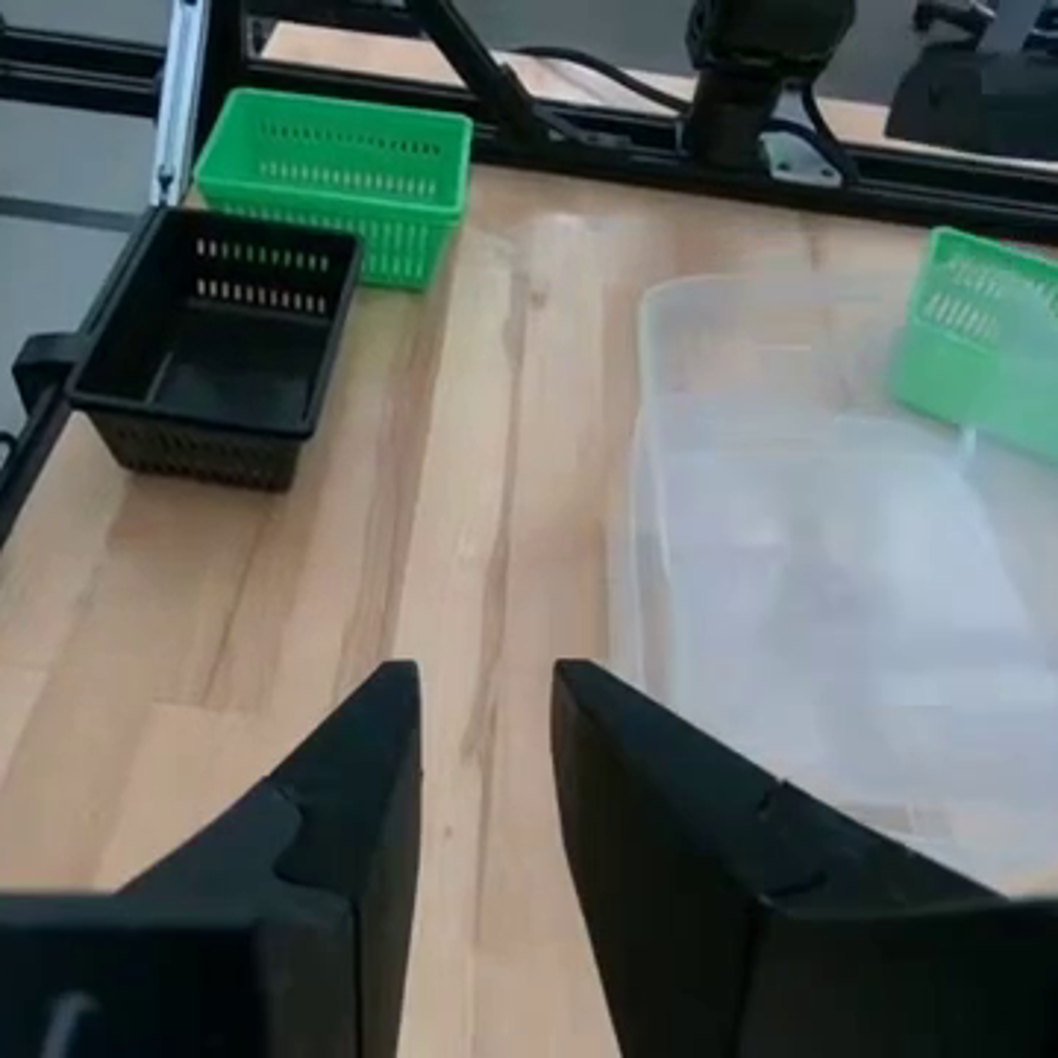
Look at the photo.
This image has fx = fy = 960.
Query: Is the breadth of the black basket at x=216, y=321 smaller than 6 centimeters?
Options: No | Yes
Result: No
Query: what depth is the black basket at x=216, y=321 at
Options: 25 centimeters | 53 centimeters
Result: 53 centimeters
Query: So how far is the green basket at x=324, y=163 from the black basket at x=216, y=321?
Options: 6 centimeters | 9 centimeters | 14 centimeters
Result: 14 centimeters
